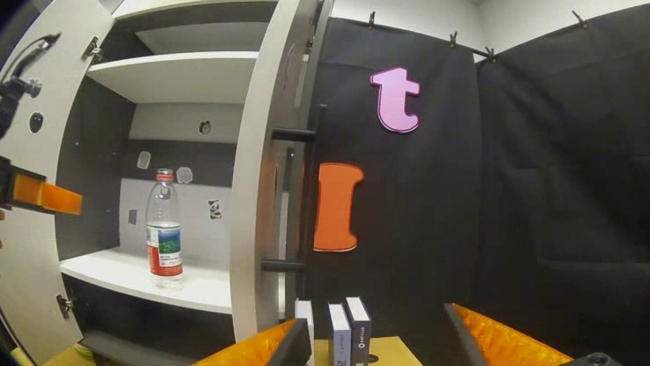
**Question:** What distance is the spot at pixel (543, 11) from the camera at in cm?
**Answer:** 100.7 centimeters.

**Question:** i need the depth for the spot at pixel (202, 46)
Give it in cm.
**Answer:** 62.8 centimeters.

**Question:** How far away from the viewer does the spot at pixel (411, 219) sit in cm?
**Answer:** 89.0 centimeters.

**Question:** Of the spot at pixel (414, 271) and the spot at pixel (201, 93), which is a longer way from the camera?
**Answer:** The spot at pixel (414, 271).

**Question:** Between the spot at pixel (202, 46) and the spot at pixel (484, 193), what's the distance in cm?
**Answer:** 107.2 centimeters.

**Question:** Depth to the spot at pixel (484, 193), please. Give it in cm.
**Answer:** 91.5 centimeters.

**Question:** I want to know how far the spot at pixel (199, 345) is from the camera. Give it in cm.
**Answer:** 54.7 centimeters.

